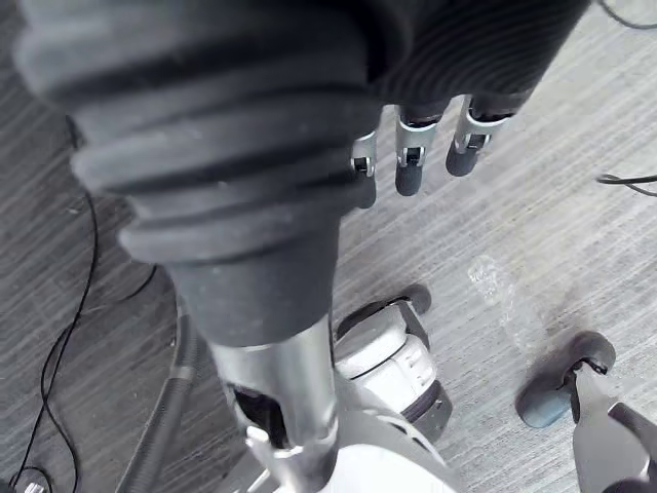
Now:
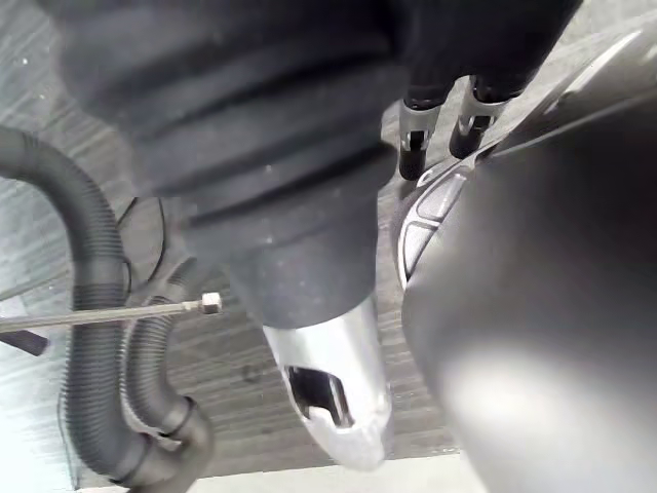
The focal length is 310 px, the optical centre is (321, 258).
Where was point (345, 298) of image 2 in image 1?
moved
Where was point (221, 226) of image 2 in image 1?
on the gripper
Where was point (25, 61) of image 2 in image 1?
out of view
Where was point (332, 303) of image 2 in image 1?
moved
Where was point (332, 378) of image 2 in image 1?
on the gripper
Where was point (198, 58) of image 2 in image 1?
on the gripper
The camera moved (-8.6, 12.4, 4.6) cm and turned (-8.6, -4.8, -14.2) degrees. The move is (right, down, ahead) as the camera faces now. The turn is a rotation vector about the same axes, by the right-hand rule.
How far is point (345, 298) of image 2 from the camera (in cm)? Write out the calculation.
In image 1: it moved, so can't triangulate
Depth by eye ≈ 6.8 cm
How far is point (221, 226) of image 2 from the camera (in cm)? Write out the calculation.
In image 1: it moves with the camera, so can't triangulate
Depth by eye ≈ 5.3 cm
